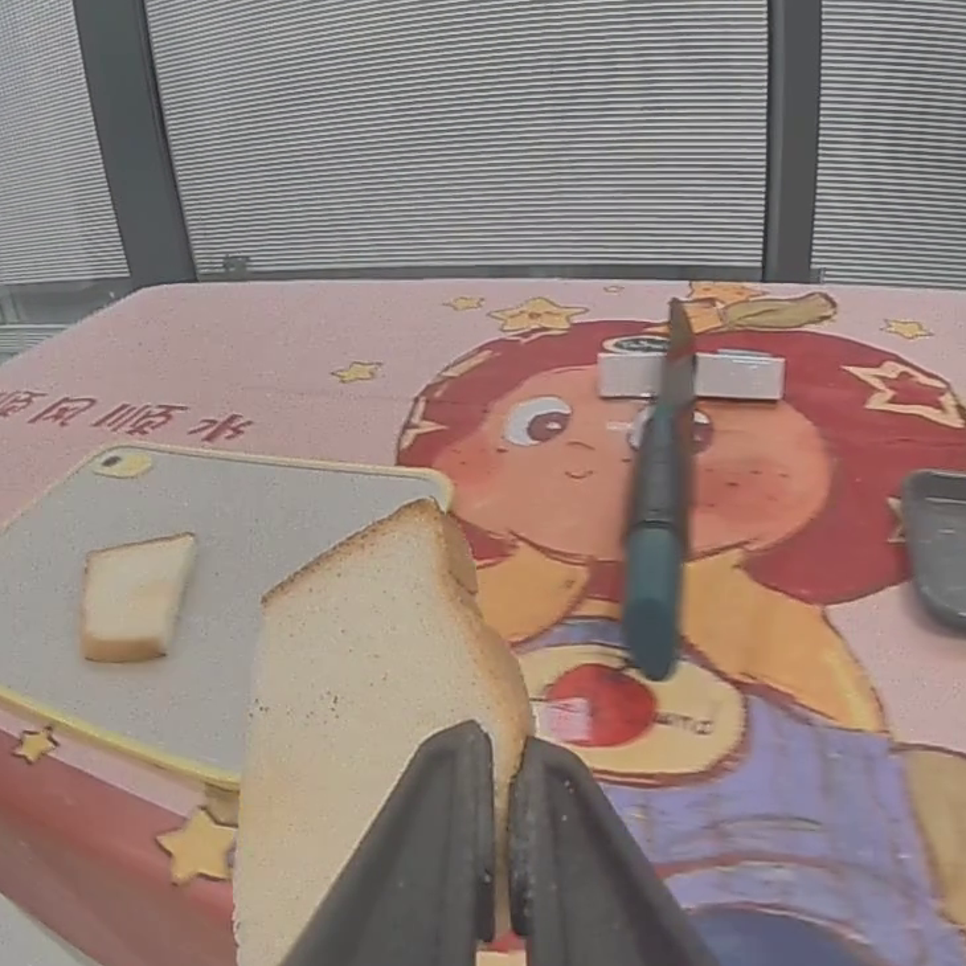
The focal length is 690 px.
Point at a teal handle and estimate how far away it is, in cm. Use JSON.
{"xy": [654, 551], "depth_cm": 22.8}
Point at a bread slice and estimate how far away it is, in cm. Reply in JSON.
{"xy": [132, 585], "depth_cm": 28.1}
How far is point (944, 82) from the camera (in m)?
1.064
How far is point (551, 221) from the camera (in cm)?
143.8
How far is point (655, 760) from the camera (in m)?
0.206
